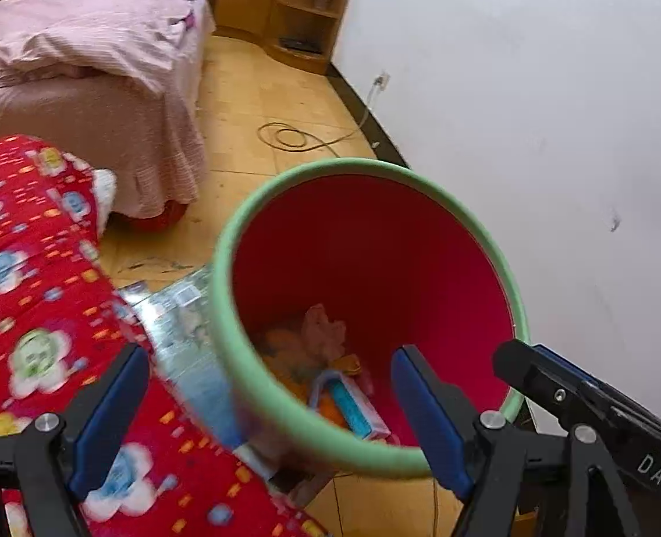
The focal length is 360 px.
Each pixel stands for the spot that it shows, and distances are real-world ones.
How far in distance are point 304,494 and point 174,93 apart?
76.6cm

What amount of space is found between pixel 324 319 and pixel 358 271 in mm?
89

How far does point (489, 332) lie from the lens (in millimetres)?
285

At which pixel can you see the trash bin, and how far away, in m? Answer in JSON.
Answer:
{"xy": [424, 275], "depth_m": 0.350}

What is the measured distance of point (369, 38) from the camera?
1.613 m

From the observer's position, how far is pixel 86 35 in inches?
19.17

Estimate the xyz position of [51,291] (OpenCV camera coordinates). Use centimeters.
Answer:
(-15.6, 1.5, 15.8)

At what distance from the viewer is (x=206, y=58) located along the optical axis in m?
1.943

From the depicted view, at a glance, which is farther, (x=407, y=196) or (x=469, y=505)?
(x=407, y=196)

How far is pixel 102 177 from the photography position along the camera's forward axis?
1.277 ft

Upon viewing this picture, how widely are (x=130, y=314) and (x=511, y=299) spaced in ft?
0.935

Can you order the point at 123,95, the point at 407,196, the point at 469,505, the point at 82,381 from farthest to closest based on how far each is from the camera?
the point at 123,95 → the point at 407,196 → the point at 82,381 → the point at 469,505

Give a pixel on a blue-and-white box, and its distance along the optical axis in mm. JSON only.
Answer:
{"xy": [351, 409], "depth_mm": 370}

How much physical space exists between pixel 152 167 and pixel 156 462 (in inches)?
28.99

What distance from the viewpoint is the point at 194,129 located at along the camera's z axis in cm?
72.8

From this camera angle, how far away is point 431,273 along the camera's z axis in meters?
0.344

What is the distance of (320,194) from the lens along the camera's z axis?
293mm

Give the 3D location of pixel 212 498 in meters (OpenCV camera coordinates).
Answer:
(-0.047, 0.102, 0.128)

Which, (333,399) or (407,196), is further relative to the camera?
(333,399)
